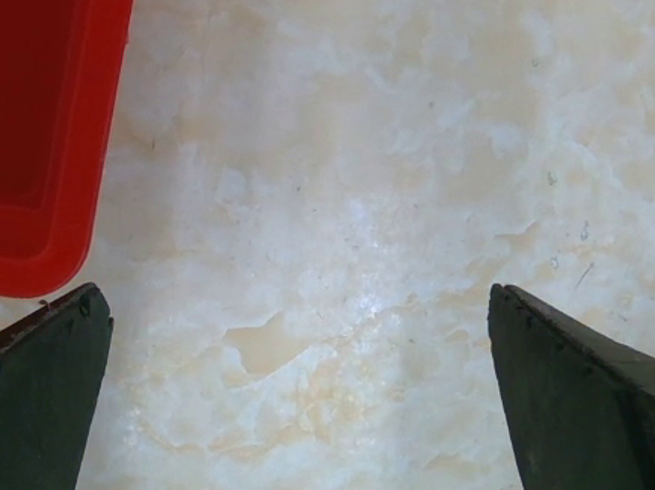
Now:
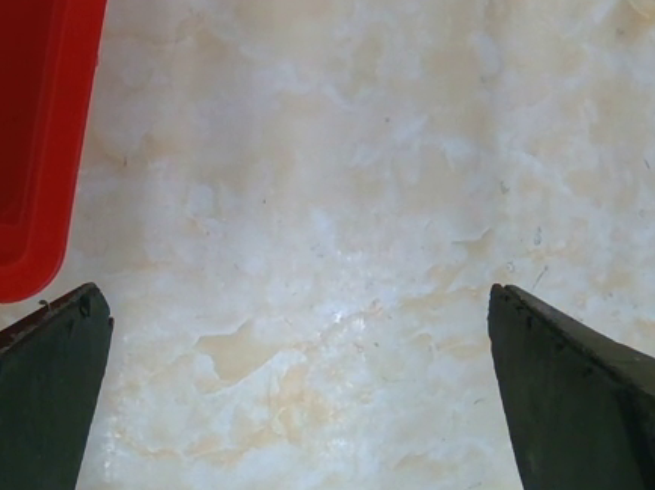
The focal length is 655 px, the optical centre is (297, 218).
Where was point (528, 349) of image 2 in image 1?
on the gripper
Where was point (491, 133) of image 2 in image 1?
[540, 120]
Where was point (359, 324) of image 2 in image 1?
[394, 320]
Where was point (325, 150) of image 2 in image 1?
[364, 135]
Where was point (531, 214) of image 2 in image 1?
[579, 208]
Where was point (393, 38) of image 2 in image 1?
[440, 16]
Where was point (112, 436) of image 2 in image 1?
[135, 429]
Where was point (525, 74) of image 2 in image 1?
[580, 58]
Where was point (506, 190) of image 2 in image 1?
[553, 182]
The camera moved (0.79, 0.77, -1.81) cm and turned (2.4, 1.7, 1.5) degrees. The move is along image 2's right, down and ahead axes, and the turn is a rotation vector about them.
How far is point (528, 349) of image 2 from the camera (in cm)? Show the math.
Match in image 1: it moves with the camera, so can't triangulate
Depth ≈ 12.5 cm
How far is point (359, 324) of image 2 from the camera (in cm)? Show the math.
Match in image 1: (394, 320)
Lens distortion: small
Without the rotation = (394, 320) rotated by (-2.4, -1.7, -1.5) degrees = (378, 345)
Disparity in y = 345 - 324 = 21 px
Pixels from centre = 345 - 218 = 127 px
Depth = (focal length * move down - pixels from centre * move ahead) / disparity = (655 * 0.77 - 127 * (-1.81)) / 21 = (504.35 - (-229.87)) / 21 = 734.22 / 21 = 35.0 cm
